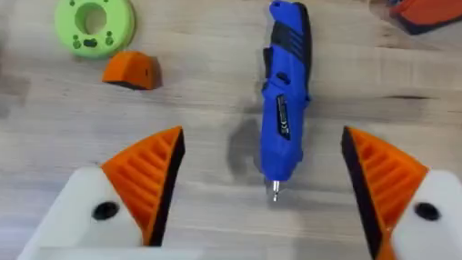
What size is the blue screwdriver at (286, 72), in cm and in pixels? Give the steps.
Physical size ≈ 19.8 cm
Endpoints: (284, 181), (288, 2)
Size in the image = √((288 - 284)² + (181 - 2)²) = 179 px
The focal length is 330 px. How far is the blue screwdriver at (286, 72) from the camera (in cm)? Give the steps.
Depth = focal length · physical size / size in the image = 330 · 19.8 / 179 = 36.5 cm
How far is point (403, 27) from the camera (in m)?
0.40
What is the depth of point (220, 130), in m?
0.41
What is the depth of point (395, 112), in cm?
40.2
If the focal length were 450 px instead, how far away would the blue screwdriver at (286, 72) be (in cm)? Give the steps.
Depth = focal length · physical size / size in the image = 450 · 19.8 / 179 = 49.8 cm
